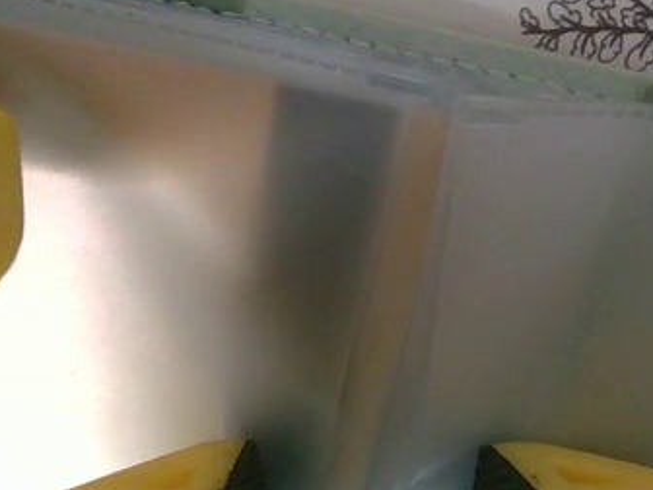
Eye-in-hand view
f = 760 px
[request] which of the spot at (554, 409) and the spot at (72, 448) does the camera see from farther away
[reply] The spot at (72, 448).
[request] Estimate how far from the lens the spot at (154, 179) is. (Unit: cm)
[reply] 9.3 centimetres.
[request] How far away does the spot at (525, 261) sit from the point where this was shot in cm?
[reply] 8.2 centimetres.
[request] For this image, determine the depth of the spot at (203, 395). (Unit: cm)
[reply] 10.1 centimetres.
[request] Camera-to-spot at (166, 6) range in cm?
[reply] 8.7 centimetres.
[request] From the camera, how far is the spot at (86, 197) in cm?
[reply] 9.7 centimetres.
